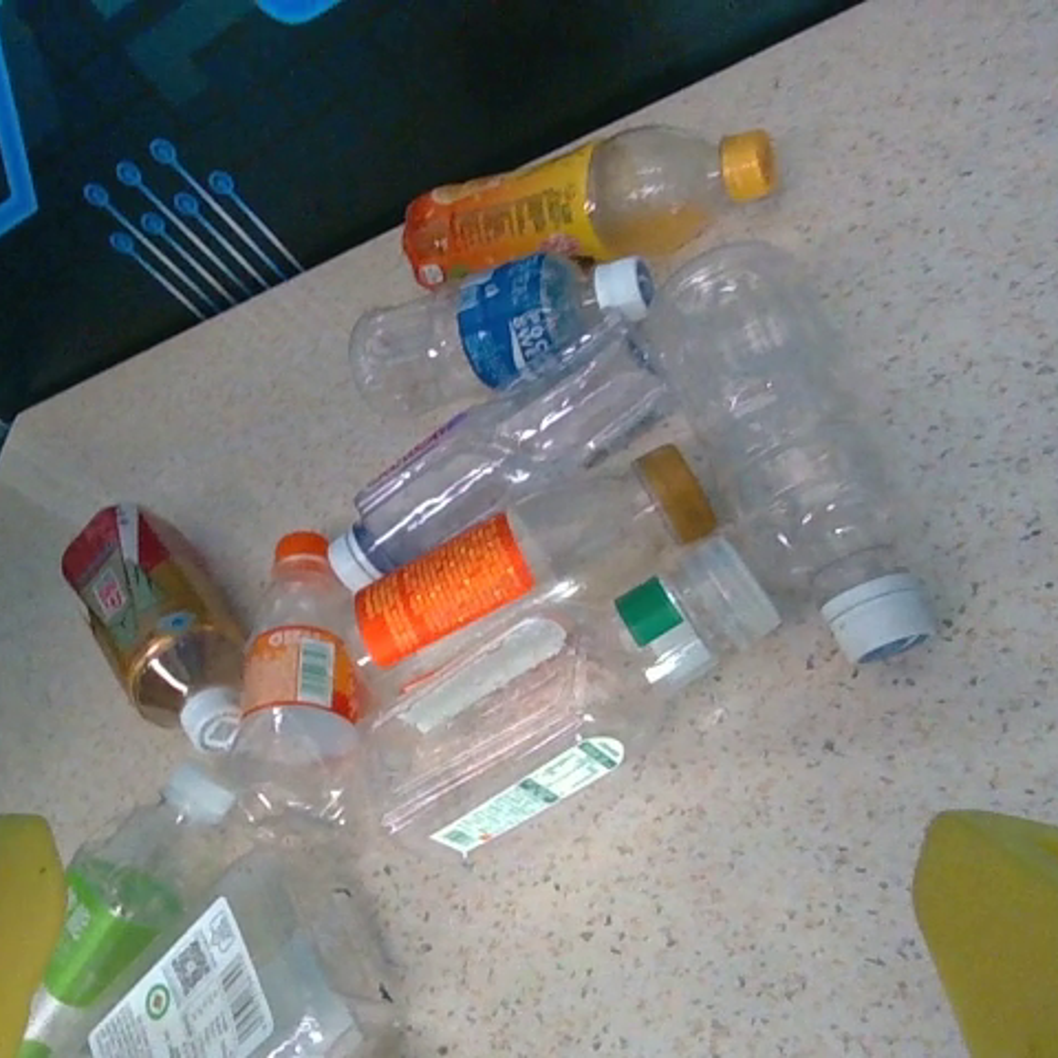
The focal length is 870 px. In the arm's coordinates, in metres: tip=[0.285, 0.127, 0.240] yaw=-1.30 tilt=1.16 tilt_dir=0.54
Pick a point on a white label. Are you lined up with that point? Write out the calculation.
White label: pixel (594, 759)
Spot straight below the gripper: (891, 1040)
Offset right in the image ~ -0.072 m
Offset up in the image ~ 0.092 m
Image right, in the arm's axes = (cos(yaw), sin(yaw)) = (cos(-1.30), sin(-1.30)) = (0.267, -0.964)
Image up, in the arm's axes = (-sin(yaw), cos(yaw)) = (0.964, 0.267)
Move = offset right * image right + offset up * image up = -0.072 * (0.267, -0.964) + 0.092 * (0.964, 0.267) = (0.069, 0.094) m
Target = tip + move = (0.285, 0.127) + (0.069, 0.094) = (0.354, 0.221) m
Distance to move = sqrt(0.069**2 + 0.094**2) = 0.117 m
Lined up (within 0.02 m)? 0.117 >= 0.02, so no
